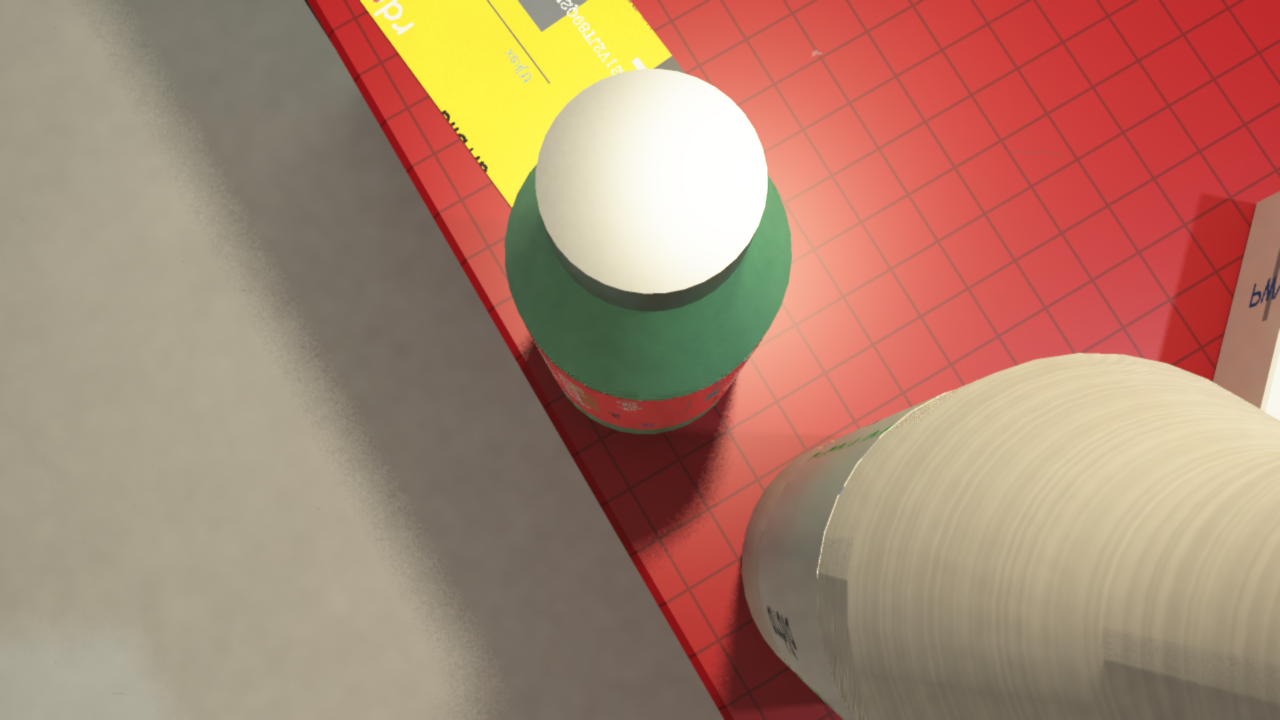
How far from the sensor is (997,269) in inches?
11.09

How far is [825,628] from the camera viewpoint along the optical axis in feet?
0.501

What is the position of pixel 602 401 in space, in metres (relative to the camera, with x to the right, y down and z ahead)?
(-0.007, 0.008, 0.215)

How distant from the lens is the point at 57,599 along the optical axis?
888 mm

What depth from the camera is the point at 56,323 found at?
0.918 meters

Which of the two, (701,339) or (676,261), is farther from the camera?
(701,339)

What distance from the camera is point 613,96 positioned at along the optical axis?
0.153 metres

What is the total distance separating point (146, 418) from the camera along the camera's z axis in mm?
908

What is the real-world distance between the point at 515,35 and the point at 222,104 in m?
0.733

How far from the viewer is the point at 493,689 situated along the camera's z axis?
880mm

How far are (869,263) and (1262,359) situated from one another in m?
0.088

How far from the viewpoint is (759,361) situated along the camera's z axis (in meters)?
0.278

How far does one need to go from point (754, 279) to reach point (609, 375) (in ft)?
0.091

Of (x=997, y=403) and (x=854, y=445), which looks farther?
(x=854, y=445)

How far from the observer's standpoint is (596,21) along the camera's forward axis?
0.289 metres

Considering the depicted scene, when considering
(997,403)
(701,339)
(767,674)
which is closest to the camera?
(997,403)

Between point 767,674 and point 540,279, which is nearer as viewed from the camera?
point 540,279

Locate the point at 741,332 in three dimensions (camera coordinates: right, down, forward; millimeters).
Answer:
(16, -4, 182)

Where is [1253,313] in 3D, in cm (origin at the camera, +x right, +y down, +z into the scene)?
(14.0, -1.1, 26.7)

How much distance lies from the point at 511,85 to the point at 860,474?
0.168 metres

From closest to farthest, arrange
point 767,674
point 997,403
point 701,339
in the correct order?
point 997,403 → point 701,339 → point 767,674

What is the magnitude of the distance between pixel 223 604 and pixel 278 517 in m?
0.076

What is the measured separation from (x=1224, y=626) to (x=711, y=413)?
0.199m
